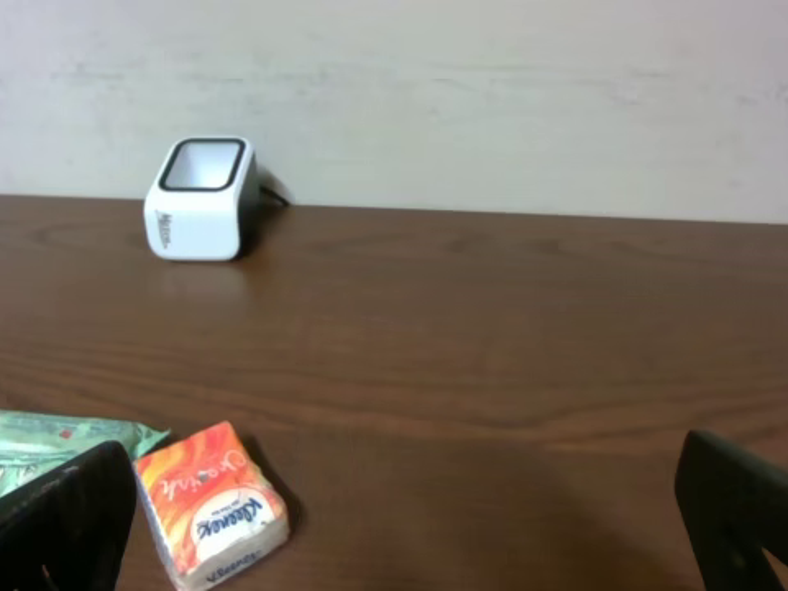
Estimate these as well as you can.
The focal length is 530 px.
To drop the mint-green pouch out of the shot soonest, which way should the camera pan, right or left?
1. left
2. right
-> 2. right
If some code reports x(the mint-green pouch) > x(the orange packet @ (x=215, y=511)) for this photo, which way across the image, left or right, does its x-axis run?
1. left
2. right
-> 1. left
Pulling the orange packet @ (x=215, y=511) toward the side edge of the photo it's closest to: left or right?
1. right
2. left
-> 2. left
